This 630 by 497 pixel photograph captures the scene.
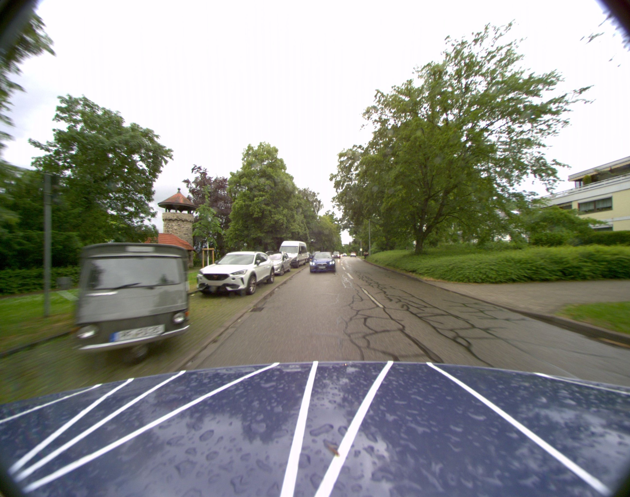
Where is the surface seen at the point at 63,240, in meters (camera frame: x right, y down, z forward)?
(-13.81, -0.57, 12.10)

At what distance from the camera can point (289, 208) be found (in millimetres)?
28433

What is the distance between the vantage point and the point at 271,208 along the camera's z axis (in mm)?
27125

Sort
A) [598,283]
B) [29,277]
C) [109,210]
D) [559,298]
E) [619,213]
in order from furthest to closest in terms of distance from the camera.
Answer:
[619,213], [109,210], [29,277], [598,283], [559,298]

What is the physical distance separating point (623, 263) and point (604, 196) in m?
20.9

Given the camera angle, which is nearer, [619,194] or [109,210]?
[109,210]

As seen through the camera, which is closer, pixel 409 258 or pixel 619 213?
pixel 409 258

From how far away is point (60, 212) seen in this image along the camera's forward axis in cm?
1256

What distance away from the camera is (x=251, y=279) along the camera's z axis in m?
7.95

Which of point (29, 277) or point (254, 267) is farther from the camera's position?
point (29, 277)

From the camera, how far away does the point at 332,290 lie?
30.1 feet

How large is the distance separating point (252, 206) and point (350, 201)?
13.5m

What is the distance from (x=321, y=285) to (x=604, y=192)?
3117 cm

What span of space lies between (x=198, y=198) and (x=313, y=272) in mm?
30041

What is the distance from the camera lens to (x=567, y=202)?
2512 cm

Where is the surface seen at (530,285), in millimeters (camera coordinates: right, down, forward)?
(9207, 1461, 9500)

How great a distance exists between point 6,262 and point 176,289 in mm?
15636

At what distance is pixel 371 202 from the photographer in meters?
15.4

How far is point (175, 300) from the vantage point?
3324 mm

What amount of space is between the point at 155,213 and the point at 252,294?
17.0 metres

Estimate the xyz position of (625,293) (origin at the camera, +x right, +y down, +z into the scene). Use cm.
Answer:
(1032, 143, 739)

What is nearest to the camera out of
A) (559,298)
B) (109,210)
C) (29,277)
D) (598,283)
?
(559,298)

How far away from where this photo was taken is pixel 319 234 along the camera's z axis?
60232 millimetres
